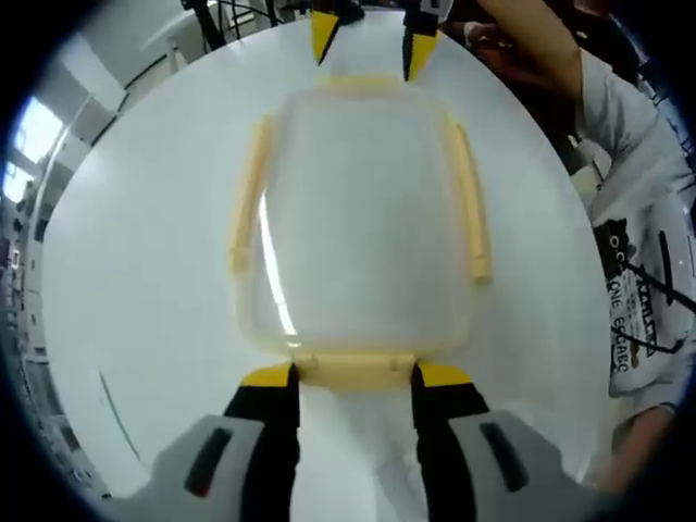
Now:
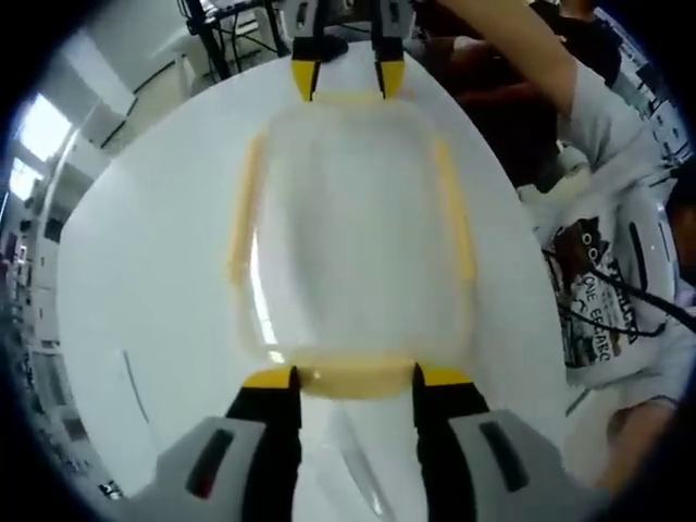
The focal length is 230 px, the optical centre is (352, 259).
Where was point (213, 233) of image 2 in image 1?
[195, 215]
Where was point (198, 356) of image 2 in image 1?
[183, 390]
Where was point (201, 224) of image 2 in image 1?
[180, 205]
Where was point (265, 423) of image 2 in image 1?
on the gripper
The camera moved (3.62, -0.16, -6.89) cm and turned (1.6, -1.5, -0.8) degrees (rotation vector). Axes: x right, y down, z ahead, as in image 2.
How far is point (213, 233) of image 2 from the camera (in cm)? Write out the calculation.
In image 1: (195, 215)
Lens distortion: too large to triangulate
Estimated depth ~ 21.0 cm
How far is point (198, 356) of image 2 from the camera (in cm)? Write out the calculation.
In image 1: (183, 390)
Lens distortion: too large to triangulate
Estimated depth ~ 18.3 cm
